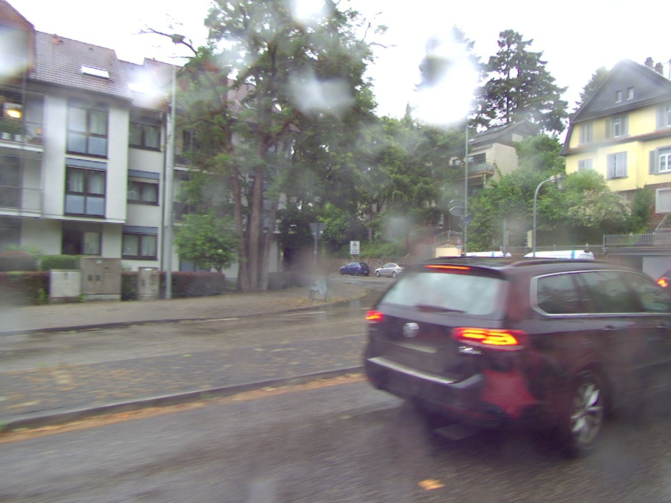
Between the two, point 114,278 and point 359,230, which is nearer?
point 114,278

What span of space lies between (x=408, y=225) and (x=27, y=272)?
48.8m

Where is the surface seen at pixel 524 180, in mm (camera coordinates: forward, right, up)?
(39237, 15770, 5748)

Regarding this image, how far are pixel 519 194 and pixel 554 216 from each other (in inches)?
165

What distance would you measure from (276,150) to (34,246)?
9.93 meters

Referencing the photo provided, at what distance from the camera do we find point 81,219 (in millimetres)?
21075

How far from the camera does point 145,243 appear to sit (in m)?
22.9

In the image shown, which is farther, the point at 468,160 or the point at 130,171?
the point at 468,160

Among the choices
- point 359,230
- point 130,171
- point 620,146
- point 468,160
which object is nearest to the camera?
point 130,171

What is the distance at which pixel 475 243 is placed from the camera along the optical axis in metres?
43.0

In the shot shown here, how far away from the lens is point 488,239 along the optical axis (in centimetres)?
4427

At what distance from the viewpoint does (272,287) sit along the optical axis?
743 inches

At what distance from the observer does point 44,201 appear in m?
19.4

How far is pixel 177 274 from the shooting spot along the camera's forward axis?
52.5ft

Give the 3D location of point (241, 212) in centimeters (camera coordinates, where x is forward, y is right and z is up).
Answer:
(2146, -449, 179)

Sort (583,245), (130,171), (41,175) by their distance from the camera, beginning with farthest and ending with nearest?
(583,245) > (130,171) > (41,175)

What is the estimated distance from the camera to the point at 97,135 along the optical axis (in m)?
20.7

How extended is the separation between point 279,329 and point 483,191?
36.3m

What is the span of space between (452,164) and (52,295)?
1755 inches

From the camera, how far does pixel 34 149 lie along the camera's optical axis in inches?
775

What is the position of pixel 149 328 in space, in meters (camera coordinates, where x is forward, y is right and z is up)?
(14.75, -6.12, -2.45)

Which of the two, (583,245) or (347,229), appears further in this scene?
(347,229)

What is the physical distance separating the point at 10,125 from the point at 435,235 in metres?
41.1
